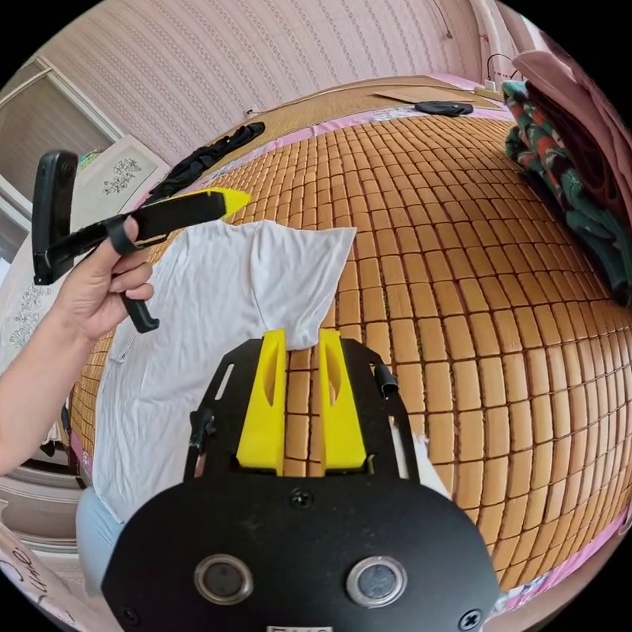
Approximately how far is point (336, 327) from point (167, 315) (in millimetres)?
286

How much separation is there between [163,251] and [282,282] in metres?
0.404

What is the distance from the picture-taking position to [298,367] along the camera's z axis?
0.188m

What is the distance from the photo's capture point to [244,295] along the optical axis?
257 millimetres

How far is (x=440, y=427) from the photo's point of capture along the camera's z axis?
128mm

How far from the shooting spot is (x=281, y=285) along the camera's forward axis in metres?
0.240

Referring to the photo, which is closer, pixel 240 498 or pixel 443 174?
pixel 240 498

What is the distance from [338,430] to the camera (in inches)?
2.51

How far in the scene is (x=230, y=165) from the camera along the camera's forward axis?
22.40 inches

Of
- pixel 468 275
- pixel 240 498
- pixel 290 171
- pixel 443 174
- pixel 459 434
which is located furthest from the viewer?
pixel 290 171

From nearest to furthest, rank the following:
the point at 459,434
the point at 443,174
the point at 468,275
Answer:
the point at 459,434 → the point at 468,275 → the point at 443,174

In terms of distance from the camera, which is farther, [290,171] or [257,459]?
[290,171]

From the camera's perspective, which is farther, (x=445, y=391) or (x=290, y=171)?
(x=290, y=171)

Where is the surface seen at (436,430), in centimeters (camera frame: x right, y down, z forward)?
(8.9, 8.1, 12.8)

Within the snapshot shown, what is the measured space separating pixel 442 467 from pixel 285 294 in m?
0.215

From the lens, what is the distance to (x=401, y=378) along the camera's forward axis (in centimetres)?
15.5

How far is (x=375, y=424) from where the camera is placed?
0.216 ft

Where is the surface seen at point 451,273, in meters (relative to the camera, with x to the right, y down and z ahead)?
(0.126, -0.041, 0.177)

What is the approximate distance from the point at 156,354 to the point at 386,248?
349 millimetres

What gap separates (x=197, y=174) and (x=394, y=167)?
0.751 meters

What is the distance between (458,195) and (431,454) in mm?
283

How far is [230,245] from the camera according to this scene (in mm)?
317

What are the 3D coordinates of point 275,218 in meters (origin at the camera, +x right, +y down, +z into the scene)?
(-0.060, -0.151, 0.310)
